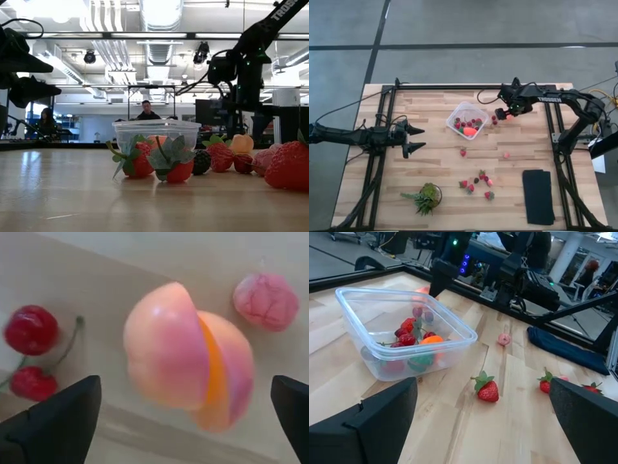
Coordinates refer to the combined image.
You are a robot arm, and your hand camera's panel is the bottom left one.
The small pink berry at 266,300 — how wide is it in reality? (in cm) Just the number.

2.9

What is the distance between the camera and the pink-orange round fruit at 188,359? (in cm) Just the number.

10.2

